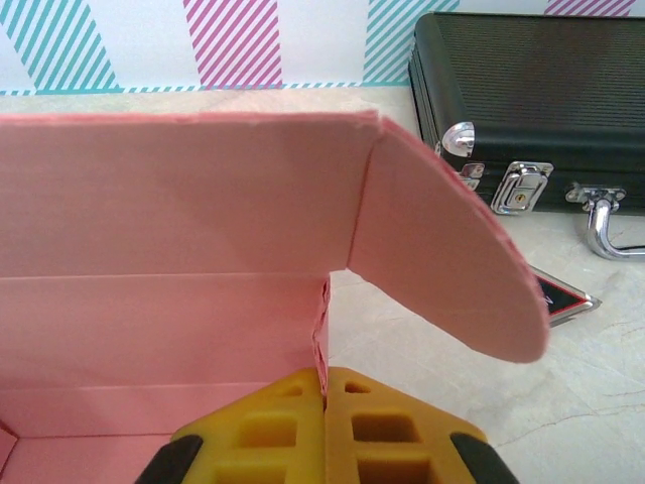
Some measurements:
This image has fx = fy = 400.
Can you tell if the box at (172, 253) is more than 4cm away from the camera? Yes or no?
Answer:
yes
What's the spatial distance between pixel (142, 283) and the box at (172, 253) (centimetres)?
Answer:
1.7cm
For pixel (99, 189) and pixel (222, 73), which is farther from the camera?
Answer:
pixel (222, 73)
Estimate the true distance between pixel (429, 177) and pixel (143, 426). Measure in centimetres.
Answer:
16.8cm
